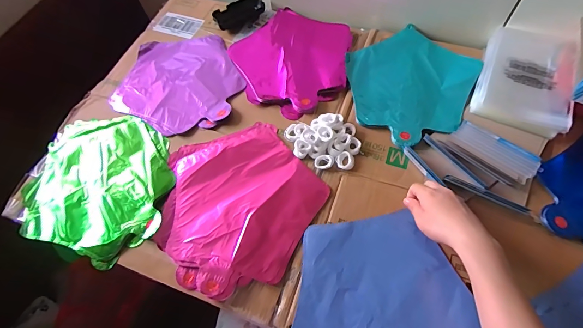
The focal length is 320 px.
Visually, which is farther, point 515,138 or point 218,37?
point 218,37

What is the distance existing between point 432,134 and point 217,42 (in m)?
0.47

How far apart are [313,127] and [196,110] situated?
22.1cm

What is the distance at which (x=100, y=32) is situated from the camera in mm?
903

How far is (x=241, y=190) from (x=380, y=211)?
0.701 feet

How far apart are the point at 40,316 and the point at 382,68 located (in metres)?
1.34

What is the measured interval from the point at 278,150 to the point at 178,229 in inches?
7.83

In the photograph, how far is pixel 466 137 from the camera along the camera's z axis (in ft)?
1.66

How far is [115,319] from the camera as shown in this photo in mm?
890

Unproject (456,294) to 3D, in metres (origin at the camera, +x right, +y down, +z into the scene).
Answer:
(0.217, 0.171, 0.424)

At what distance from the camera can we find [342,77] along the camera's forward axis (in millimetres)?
598

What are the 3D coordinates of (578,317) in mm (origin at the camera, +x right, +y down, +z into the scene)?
(358, 192, 401)

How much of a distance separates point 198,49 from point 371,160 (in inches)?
16.70

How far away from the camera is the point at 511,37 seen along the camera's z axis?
0.57 m

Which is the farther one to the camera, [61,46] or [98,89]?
[61,46]

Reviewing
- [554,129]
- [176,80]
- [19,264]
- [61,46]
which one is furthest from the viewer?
[19,264]

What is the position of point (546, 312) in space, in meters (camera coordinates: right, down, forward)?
(0.321, 0.187, 0.406)

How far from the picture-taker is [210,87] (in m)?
0.61

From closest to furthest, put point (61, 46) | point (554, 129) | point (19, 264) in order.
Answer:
point (554, 129), point (61, 46), point (19, 264)

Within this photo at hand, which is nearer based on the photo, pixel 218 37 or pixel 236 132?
pixel 236 132

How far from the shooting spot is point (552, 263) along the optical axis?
1.398 feet

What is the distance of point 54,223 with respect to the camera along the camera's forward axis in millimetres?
521

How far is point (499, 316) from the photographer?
327 mm
